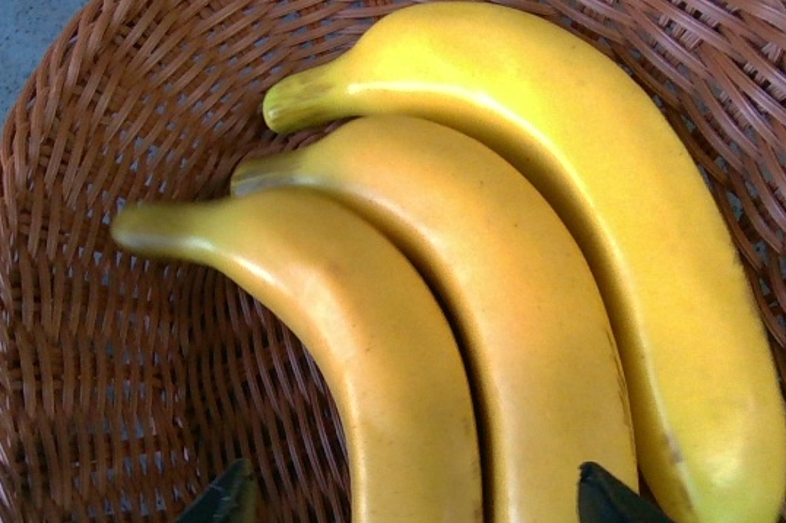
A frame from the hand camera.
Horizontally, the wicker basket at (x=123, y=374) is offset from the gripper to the left.
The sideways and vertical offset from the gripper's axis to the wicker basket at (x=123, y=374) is 0.084 m left and 0.029 m down.
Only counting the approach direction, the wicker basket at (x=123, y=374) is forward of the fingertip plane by 0.078 m.
